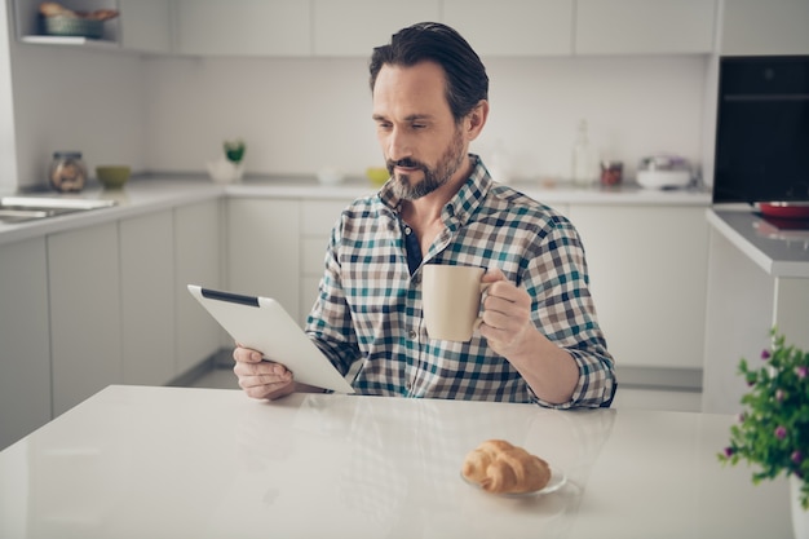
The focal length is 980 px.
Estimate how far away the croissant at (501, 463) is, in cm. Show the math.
Edge pixels: (471, 451), (544, 487)
True span ≈ 9.3 cm
Span in pixels = √((544 − 471)² + (487 − 451)²) = 81 px
Distance from the camera = focal length × true span / span in pixels = 980 × 9.3 / 81 = 112.5 cm
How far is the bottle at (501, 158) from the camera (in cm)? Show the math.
Edge pixels: (500, 139), (500, 182)
True span ≈ 20.8 cm
Span in pixels = 182 − 139 = 43 px
Distance from the camera = focal length × true span / span in pixels = 980 × 20.8 / 43 = 474.0 cm
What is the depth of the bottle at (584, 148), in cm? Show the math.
Edge pixels: (584, 118), (584, 186)
True span ≈ 31.5 cm
Span in pixels = 186 − 118 = 68 px
Distance from the camera = focal length × true span / span in pixels = 980 × 31.5 / 68 = 454.0 cm
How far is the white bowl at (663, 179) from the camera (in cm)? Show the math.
Edge pixels: (636, 179), (691, 179)
True span ≈ 24.7 cm
Span in pixels = 691 − 636 = 55 px
Distance from the camera = focal length × true span / span in pixels = 980 × 24.7 / 55 = 440.1 cm
